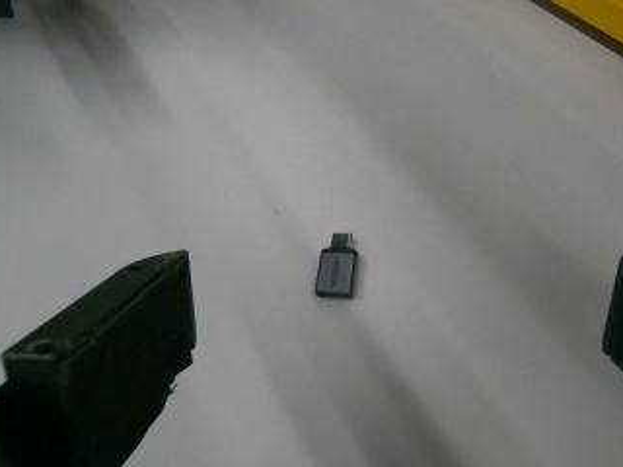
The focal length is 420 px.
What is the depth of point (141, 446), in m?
0.145
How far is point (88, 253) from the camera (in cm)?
18.7
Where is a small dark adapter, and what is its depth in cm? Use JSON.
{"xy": [339, 257], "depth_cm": 16.4}
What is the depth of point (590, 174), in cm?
17.9
